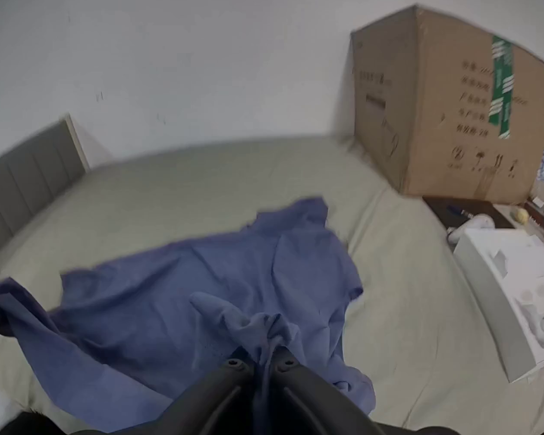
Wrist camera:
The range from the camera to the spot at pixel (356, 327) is three hundred nine millimetres.
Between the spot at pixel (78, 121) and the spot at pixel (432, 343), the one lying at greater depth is the spot at pixel (78, 121).
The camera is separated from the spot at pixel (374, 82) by seven hundred thirty-four millimetres.
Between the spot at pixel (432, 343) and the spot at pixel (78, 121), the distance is one thousand seven hundred forty-six millimetres.
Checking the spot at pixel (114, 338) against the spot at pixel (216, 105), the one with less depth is the spot at pixel (114, 338).
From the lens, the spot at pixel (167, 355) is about two hundred seventy-two millimetres away.
